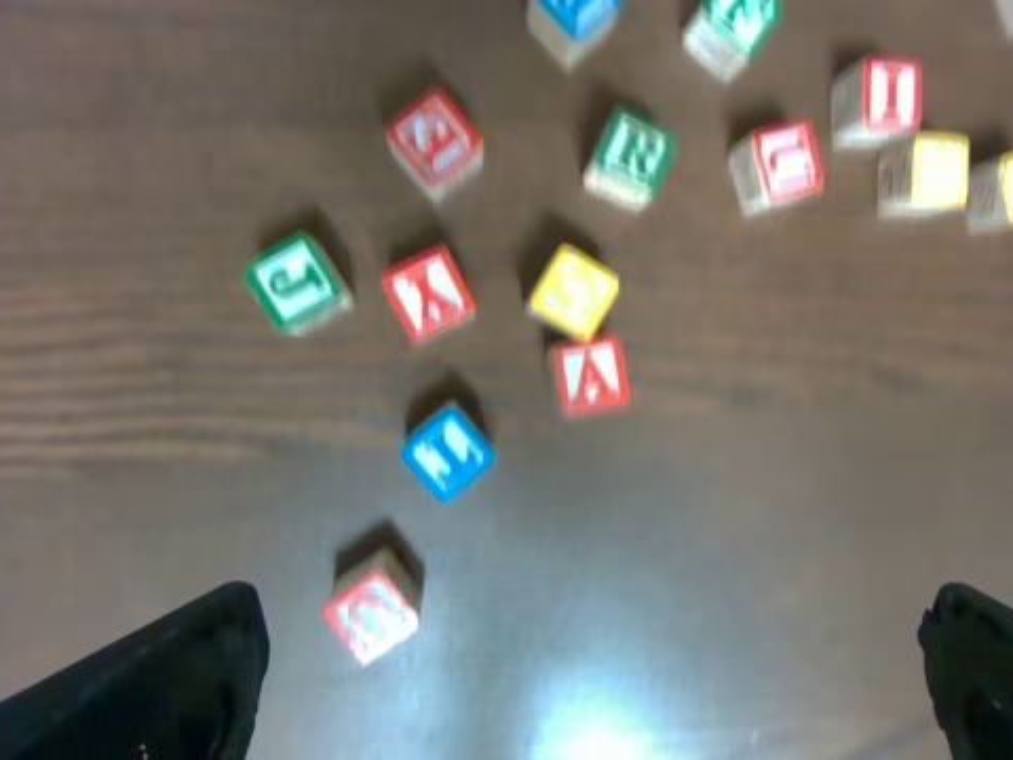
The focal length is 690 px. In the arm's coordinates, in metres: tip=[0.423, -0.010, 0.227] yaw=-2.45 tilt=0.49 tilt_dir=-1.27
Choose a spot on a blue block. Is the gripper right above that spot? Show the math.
Blue block: at (446, 452)
Where the gripper would land: (491, 454)
Offset right in the picture: about -0.019 m
Offset up in the picture: about 0.000 m
Picture right, in the arm's axes = (cos(yaw), sin(yaw)) = (cos(-2.45), sin(-2.45)) = (-0.770, -0.638)
Picture up, in the arm's axes = (-sin(yaw), cos(yaw)) = (0.638, -0.770)
Move = offset right * picture right + offset up * picture up = -0.019 * (-0.770, -0.638) + 0.000 * (0.638, -0.770) = (0.015, 0.012) m
Target = tip + move = (0.423, -0.010) + (0.015, 0.012) = (0.438, 0.002) m
Distance to move = sqrt(0.015^2 + 0.012^2) = 0.019 m
Lined up (within 0.02 m)? 0.019 < 0.02, so yes
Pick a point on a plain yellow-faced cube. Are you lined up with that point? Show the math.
Plain yellow-faced cube: at (572, 296)
Where the gripper would land: (491, 454)
Offset right in the picture: about 0.034 m
Offset up in the picture: about 0.068 m
Picture right, in the arm's axes = (cos(yaw), sin(yaw)) = (cos(-2.45), sin(-2.45)) = (-0.770, -0.638)
Picture up, in the arm's axes = (-sin(yaw), cos(yaw)) = (0.638, -0.770)
Move = offset right * picture right + offset up * picture up = 0.034 * (-0.770, -0.638) + 0.068 * (0.638, -0.770) = (0.017, -0.074) m
Target = tip + move = (0.423, -0.010) + (0.017, -0.074) = (0.440, -0.084) m
Distance to move = sqrt(0.017^2 + (-0.074)^2) = 0.076 m
Lined up (within 0.02 m)? 0.076 >= 0.02, so no
